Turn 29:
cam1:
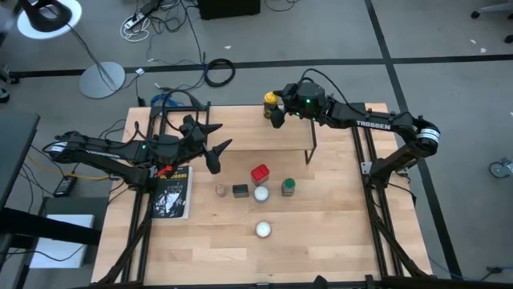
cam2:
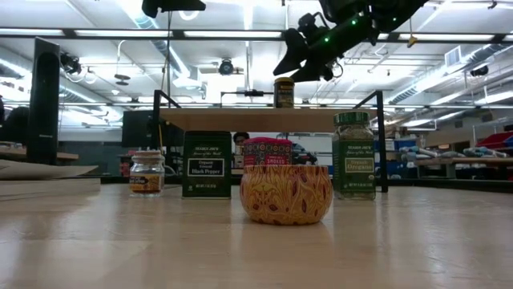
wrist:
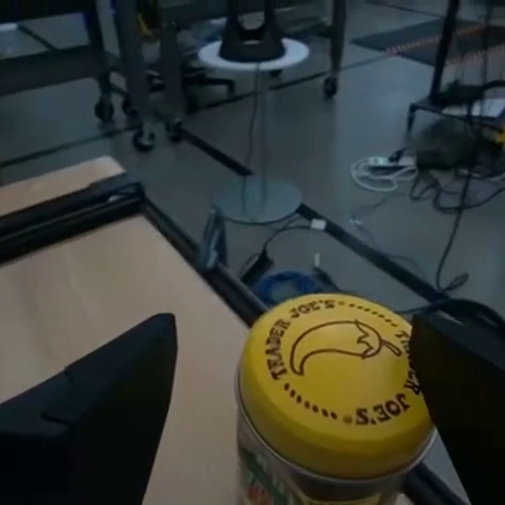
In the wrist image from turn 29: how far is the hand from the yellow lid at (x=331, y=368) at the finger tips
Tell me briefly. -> 1.4 cm in a straight line.
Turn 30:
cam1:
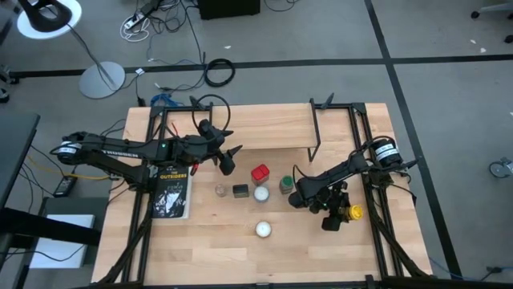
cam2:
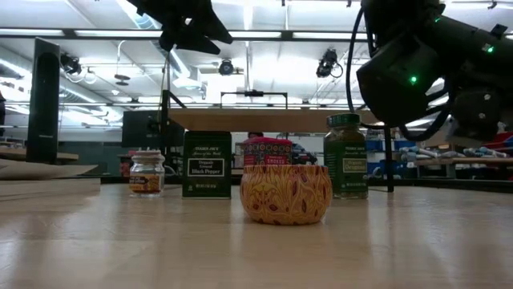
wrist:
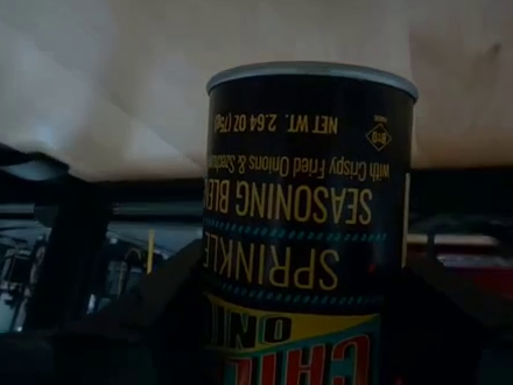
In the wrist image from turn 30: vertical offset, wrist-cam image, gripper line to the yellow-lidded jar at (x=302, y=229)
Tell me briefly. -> Roughly 2.3 cm up.
